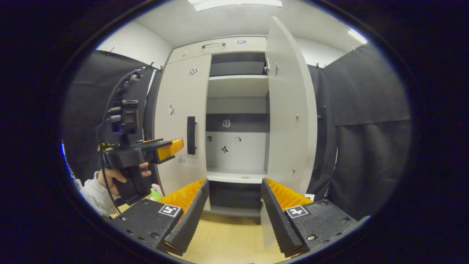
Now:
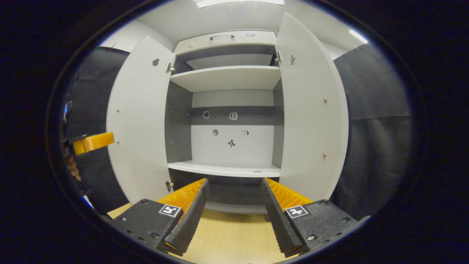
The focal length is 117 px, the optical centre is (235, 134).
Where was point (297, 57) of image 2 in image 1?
[280, 67]
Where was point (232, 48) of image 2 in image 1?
[223, 56]
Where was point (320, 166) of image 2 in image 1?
[292, 179]
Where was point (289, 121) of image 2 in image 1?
[274, 130]
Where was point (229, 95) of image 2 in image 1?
[222, 102]
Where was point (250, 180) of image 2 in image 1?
[242, 185]
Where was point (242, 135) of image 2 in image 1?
[234, 142]
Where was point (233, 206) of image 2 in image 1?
[224, 210]
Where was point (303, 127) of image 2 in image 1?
[282, 139]
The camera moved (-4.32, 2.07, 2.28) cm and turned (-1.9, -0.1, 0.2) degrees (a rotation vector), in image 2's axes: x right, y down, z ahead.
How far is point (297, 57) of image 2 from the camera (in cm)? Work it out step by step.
Same point in image 1: (280, 67)
Lens distortion: too large to triangulate
Depth ≈ 19.2 cm
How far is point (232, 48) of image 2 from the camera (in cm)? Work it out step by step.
Same point in image 1: (223, 56)
Lens distortion: too large to triangulate
Depth ≈ 39.7 cm
